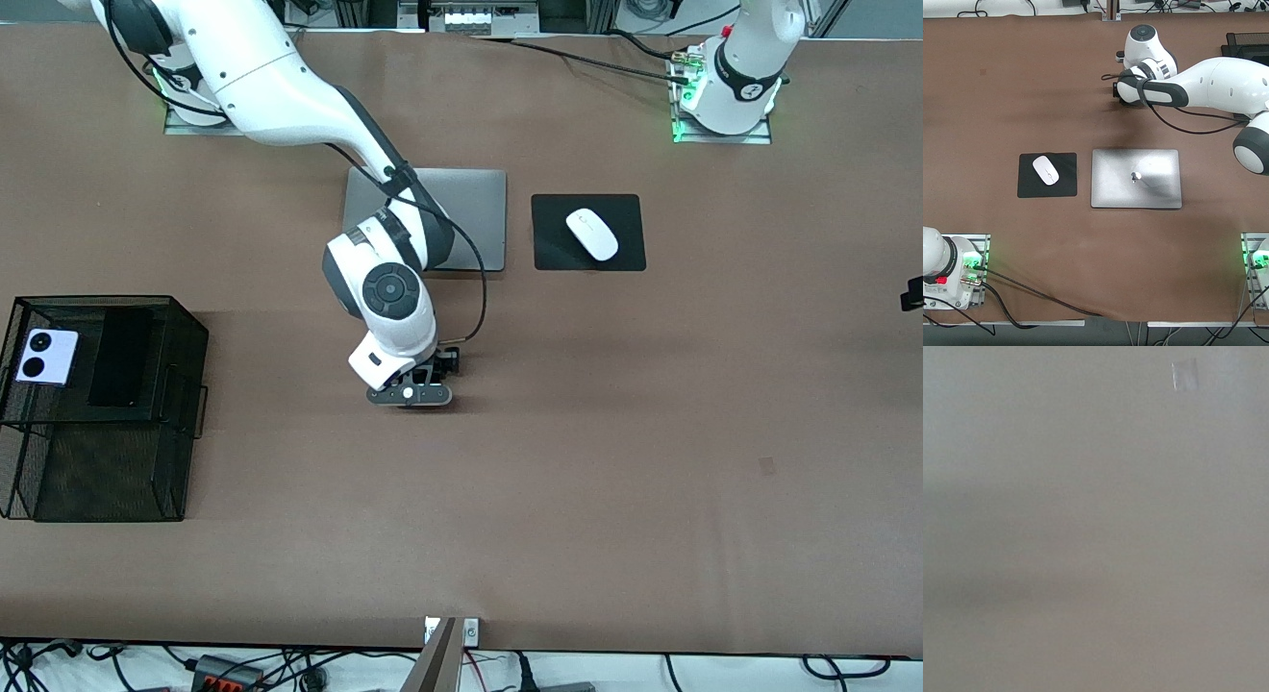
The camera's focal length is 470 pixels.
Checking: how far is the spot at pixel 1190,517 from my camera right now?
=> 49cm
Does the spot at pixel 1238,482 lie beyond 76cm of the camera? Reply YES or NO.
=> NO
How far does the spot at pixel 1017,459 lie from the point of view of this shot?
=> 49cm
Tell me the distance from the viewpoint to the spot at pixel 1009,664.
=> 54cm
What distance is the spot at pixel 992,605 from the camera at?
=> 52cm
How far are the spot at pixel 1001,347 and the spot at pixel 1253,362 from each other?
=> 24cm
please estimate depth for the spot at pixel 1001,347
=> 47cm
